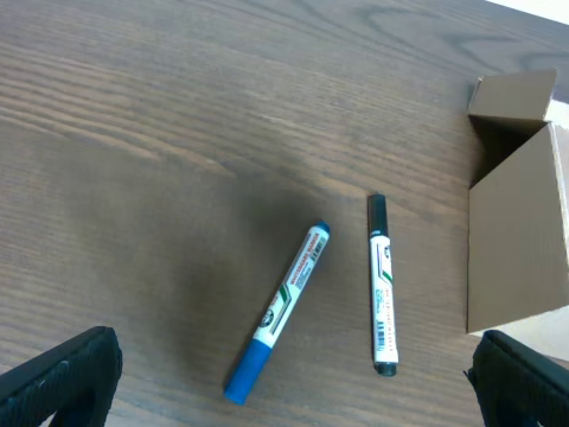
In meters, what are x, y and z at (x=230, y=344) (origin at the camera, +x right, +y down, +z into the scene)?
(-0.036, 0.089, 0.262)

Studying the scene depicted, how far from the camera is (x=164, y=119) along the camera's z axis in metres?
0.333

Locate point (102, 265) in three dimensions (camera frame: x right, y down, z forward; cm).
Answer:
(-12.7, 3.6, 27.1)

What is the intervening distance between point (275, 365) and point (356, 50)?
0.328 metres

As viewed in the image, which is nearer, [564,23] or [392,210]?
[392,210]

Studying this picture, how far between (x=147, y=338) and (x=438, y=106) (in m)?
0.346

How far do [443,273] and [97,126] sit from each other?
0.309 metres

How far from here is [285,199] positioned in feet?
1.041

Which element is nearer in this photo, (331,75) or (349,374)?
(349,374)

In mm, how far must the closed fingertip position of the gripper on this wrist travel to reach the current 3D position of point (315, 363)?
184

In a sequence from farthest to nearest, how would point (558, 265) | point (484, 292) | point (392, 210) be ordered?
point (392, 210) → point (484, 292) → point (558, 265)

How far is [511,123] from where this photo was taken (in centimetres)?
33.9

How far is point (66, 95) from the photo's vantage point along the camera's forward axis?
32.8 cm

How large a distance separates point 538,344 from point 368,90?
0.269m

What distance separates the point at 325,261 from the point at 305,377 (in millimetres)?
86

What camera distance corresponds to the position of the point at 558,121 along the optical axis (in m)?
0.388

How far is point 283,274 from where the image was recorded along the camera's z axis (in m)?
0.289

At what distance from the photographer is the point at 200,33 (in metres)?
0.384

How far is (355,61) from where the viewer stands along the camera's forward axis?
0.404 meters

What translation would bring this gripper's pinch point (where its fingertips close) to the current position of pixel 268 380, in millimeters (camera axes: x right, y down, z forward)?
(-12, 77, 160)

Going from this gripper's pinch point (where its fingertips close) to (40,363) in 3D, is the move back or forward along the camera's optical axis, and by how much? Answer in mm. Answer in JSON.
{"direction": "back", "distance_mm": 22}

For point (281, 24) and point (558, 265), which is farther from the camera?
point (281, 24)

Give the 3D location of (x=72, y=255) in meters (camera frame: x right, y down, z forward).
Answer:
(-0.147, 0.029, 0.270)

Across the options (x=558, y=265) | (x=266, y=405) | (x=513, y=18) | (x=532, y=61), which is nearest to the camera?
(x=558, y=265)

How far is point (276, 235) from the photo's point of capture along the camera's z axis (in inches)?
11.89

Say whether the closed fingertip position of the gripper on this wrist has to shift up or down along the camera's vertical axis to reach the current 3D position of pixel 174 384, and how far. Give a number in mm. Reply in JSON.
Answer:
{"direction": "down", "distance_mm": 75}

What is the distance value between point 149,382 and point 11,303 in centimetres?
10.4
